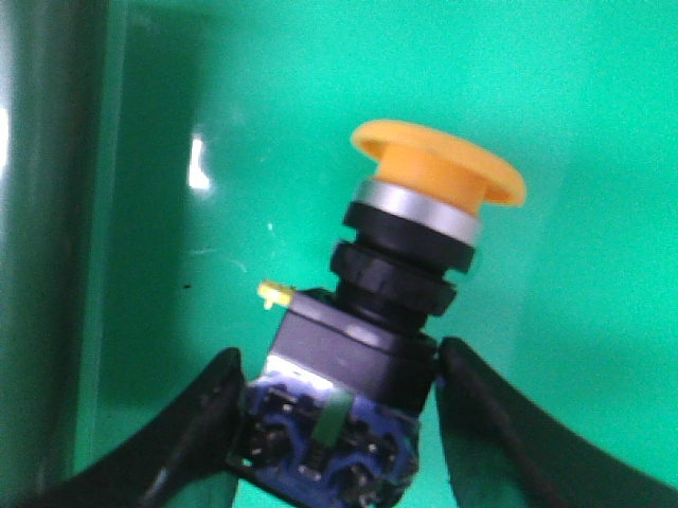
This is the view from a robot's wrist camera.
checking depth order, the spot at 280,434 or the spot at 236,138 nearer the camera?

The nearer to the camera, of the spot at 280,434 and the spot at 236,138, is the spot at 280,434.

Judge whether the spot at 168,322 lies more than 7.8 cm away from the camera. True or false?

True

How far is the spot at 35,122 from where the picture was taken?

The photo places the spot at 35,122 at a depth of 9.1 cm.

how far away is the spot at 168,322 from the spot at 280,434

Taking depth into account, the spot at 280,434 and the spot at 168,322 are 8.3 cm apart.

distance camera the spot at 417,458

The distance from the camera to the spot at 417,458 is 8.7 cm.

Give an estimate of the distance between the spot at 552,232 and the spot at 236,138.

The segment joining the spot at 552,232 and the spot at 236,138 has a length of 10.6 cm.

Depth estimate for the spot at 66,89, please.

In this image, the depth of the spot at 66,89 is roughly 9.5 cm.

